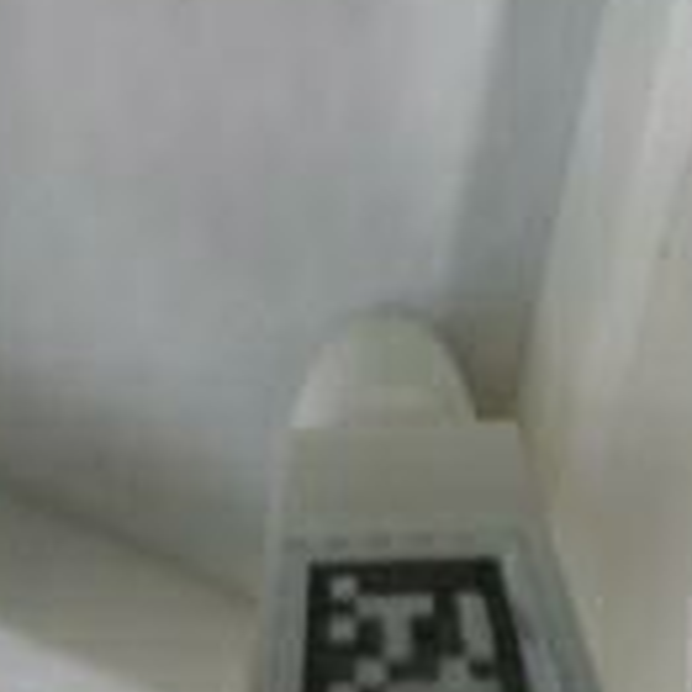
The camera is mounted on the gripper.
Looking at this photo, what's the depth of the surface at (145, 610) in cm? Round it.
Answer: It's about 13 centimeters away.
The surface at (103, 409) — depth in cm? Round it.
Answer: That's 14 centimeters.
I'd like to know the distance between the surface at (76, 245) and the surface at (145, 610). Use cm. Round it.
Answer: roughly 3 centimeters
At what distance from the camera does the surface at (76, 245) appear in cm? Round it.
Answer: The camera is 13 centimeters from the surface at (76, 245).
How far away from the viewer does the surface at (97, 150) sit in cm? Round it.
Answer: Approximately 13 centimeters.
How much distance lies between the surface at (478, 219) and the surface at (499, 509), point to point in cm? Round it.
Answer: About 5 centimeters, straight-line.
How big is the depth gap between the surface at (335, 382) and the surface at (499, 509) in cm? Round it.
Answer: It's 4 centimeters deeper.
